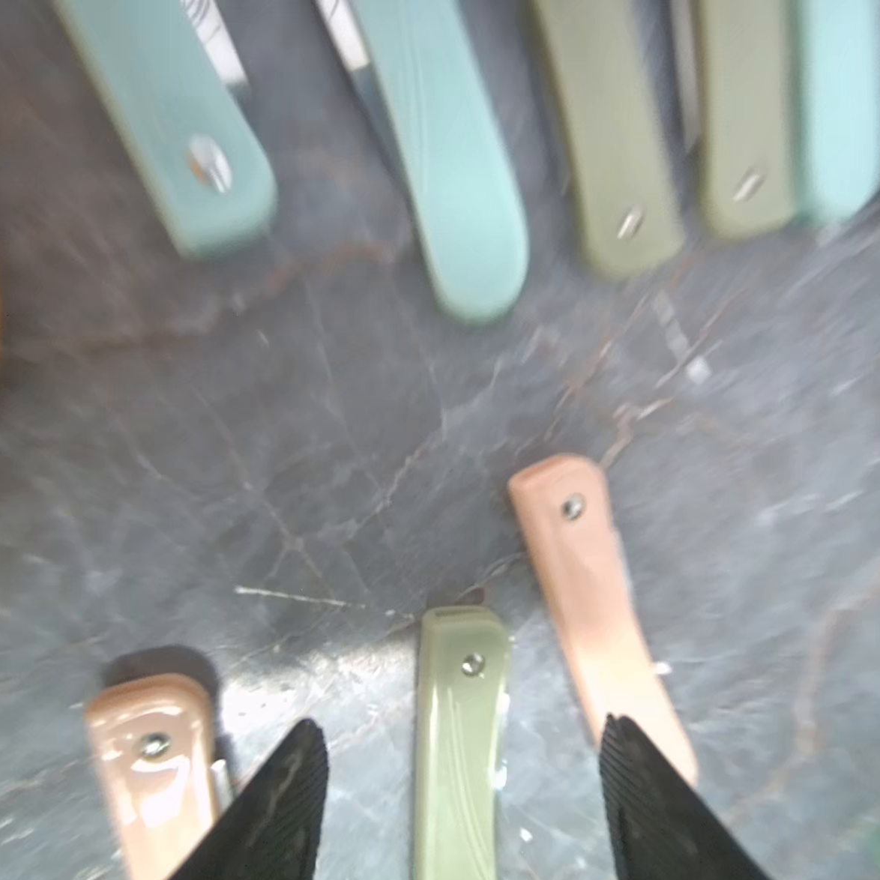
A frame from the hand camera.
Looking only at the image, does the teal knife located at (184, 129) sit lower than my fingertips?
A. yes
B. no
B
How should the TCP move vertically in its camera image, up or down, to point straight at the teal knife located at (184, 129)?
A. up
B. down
A
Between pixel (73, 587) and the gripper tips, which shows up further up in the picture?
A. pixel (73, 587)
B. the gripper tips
A
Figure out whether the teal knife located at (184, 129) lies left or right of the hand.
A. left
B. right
A
